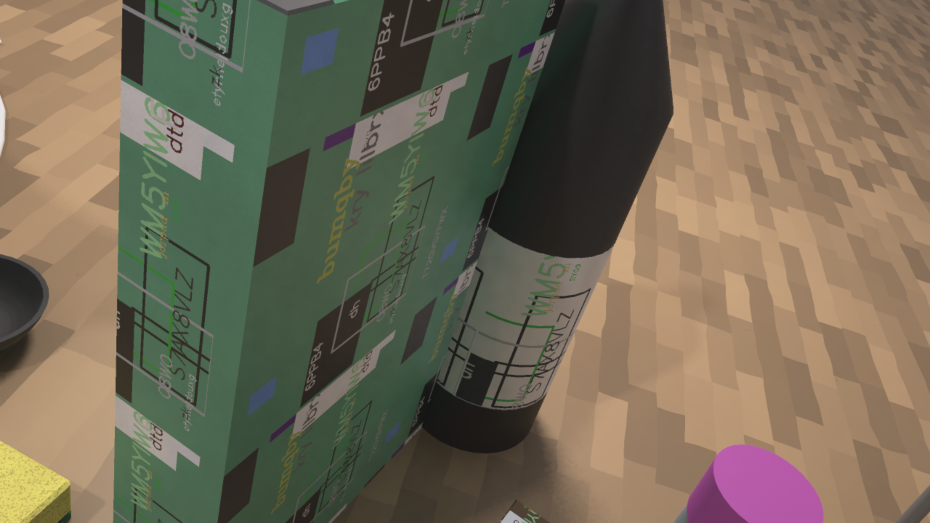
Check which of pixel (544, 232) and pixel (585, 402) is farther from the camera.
Pixel (585, 402).

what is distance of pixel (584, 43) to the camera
Roughly 14.6 inches.

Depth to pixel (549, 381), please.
Roughly 19.4 inches.

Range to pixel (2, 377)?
Roughly 18.1 inches.

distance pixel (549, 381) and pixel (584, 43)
Roughly 8.3 inches.

